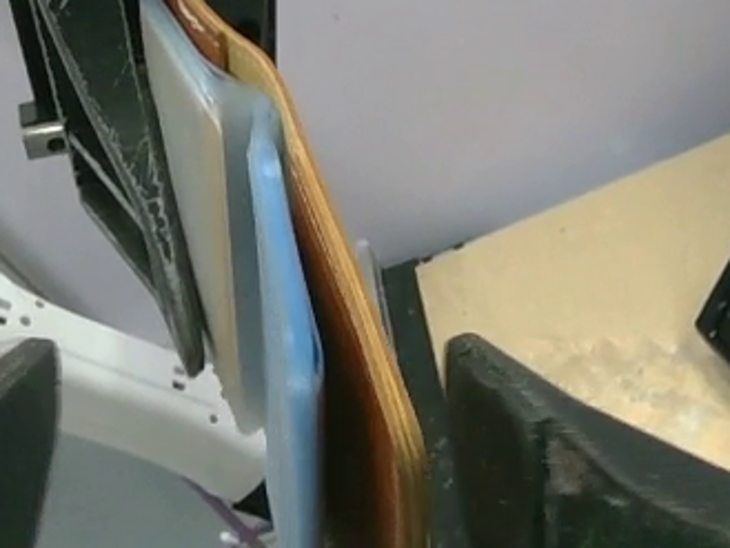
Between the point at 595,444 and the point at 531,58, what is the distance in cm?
63.6

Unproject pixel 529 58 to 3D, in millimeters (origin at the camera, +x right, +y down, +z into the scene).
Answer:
(127, -168, 698)

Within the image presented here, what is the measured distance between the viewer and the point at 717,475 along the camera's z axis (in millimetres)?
92

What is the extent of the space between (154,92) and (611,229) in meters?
0.560

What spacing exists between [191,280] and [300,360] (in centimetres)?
11.1

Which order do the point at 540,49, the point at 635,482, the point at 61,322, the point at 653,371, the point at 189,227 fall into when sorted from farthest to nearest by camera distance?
1. the point at 540,49
2. the point at 653,371
3. the point at 61,322
4. the point at 189,227
5. the point at 635,482

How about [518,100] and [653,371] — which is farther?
[518,100]

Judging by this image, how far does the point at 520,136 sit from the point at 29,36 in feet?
1.846

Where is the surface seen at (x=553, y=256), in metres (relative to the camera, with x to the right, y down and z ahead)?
(0.148, -0.014, 0.719)

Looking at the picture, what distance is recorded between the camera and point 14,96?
0.670 metres

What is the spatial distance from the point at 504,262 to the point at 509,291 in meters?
0.033

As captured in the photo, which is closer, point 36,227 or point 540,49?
point 540,49

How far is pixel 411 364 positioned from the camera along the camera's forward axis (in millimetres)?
716

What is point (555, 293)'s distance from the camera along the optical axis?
69.3 centimetres

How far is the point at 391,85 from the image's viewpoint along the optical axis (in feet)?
2.306

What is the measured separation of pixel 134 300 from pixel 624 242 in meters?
0.443

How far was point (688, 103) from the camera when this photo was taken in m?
0.740

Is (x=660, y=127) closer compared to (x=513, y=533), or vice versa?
(x=513, y=533)

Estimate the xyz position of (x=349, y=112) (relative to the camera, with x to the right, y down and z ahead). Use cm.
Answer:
(-1.4, -13.3, 71.6)

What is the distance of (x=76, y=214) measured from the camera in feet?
2.467

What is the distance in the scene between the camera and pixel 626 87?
0.724m

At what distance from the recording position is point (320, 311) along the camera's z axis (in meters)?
0.121

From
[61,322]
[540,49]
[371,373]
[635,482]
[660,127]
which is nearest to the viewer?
[635,482]
